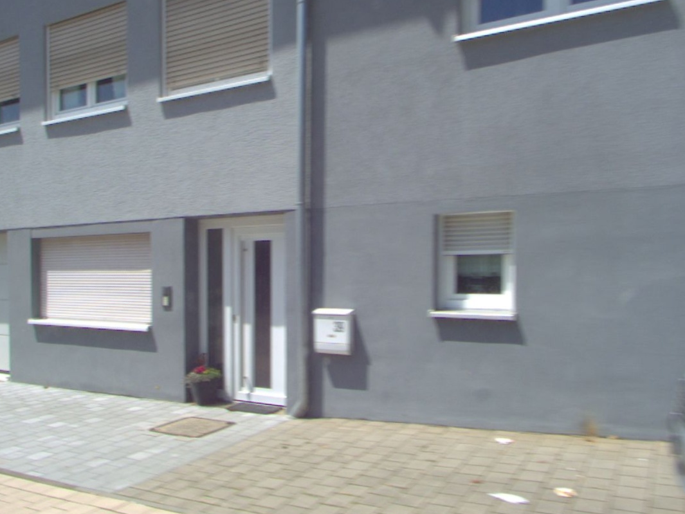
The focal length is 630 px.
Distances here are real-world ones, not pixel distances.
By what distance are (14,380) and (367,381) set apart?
18.3 ft

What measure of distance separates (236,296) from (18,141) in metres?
4.13

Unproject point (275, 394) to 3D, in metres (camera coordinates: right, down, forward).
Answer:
(-0.75, 1.47, 6.92)

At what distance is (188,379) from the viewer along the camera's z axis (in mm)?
6921

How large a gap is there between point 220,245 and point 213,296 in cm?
63

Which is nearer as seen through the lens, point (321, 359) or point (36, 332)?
point (321, 359)

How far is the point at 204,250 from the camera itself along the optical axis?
291 inches

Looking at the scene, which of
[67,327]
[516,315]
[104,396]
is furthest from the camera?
[67,327]

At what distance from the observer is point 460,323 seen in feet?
18.6

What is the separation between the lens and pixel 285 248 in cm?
694

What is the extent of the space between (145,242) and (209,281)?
3.27 feet

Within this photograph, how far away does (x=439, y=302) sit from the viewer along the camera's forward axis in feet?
19.2

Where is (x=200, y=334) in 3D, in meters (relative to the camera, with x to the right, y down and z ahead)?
(-1.68, 0.89, 7.34)

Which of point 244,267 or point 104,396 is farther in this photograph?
point 104,396

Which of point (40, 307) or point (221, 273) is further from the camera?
point (40, 307)

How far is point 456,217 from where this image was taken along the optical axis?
587cm

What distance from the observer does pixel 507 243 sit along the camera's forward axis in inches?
224

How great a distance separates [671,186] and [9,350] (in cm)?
882

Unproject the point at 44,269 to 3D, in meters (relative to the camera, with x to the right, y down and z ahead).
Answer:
(-4.16, 0.17, 8.48)

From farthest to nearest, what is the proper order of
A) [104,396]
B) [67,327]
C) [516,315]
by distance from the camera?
[67,327] > [104,396] > [516,315]

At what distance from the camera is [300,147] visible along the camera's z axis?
6.29 meters

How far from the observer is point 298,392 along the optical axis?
6.42 m

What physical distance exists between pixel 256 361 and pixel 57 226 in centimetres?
346
